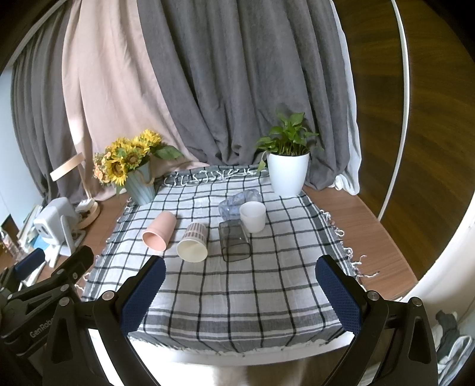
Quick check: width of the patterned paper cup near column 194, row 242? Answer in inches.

Roughly 2.5 in.

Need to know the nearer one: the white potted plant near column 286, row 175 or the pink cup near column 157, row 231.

The pink cup.

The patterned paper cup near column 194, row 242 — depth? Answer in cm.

Roughly 40.6 cm.

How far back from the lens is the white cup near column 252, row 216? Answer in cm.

Roughly 45.7 cm.

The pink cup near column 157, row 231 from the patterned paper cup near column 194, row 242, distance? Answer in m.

Roughly 0.111 m.

